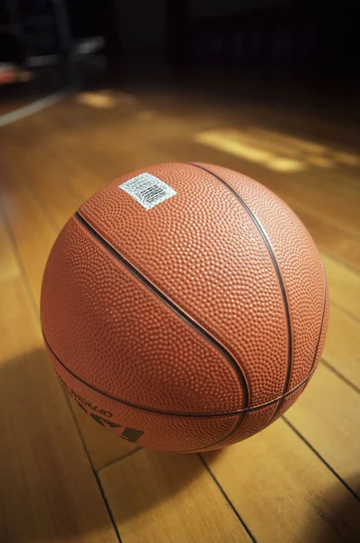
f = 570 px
what depth is the barcode sticker at
[millimetres]
495 millimetres.

I'd like to know the width of the orange basketball at (184, 307). [millimetres]
235 millimetres.

Actual length of the barcode sticker, please. [millimetres]
49 millimetres.

